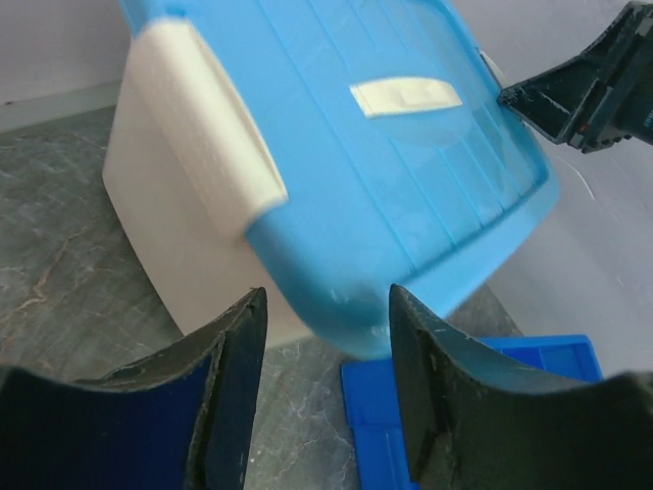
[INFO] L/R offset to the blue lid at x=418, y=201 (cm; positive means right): 4.8
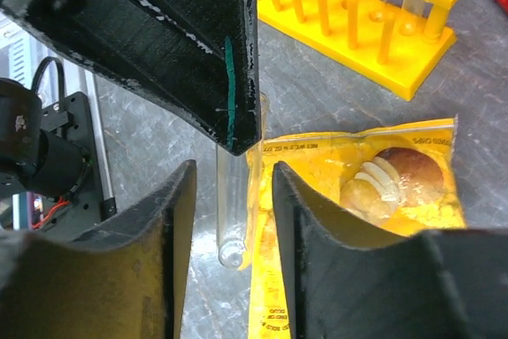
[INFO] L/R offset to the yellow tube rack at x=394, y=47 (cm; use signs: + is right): 15.0
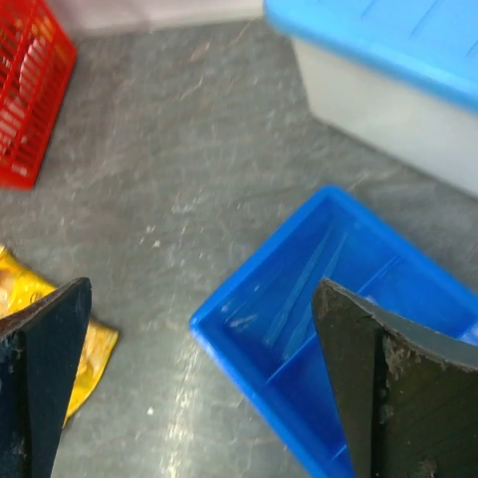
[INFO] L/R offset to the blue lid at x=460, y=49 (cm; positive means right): 18.3
